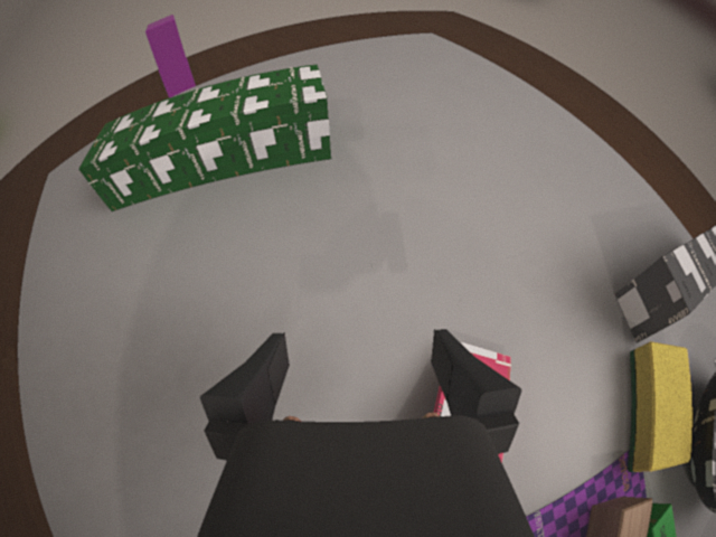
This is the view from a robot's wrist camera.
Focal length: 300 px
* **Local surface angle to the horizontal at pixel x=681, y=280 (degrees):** 1
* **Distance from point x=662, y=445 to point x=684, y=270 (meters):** 0.142
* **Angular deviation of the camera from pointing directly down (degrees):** 30
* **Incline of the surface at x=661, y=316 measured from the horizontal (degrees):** 90
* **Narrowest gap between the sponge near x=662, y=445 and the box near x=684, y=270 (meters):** 0.008
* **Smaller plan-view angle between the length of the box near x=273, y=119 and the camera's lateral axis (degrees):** 12
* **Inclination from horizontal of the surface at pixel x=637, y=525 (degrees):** 0
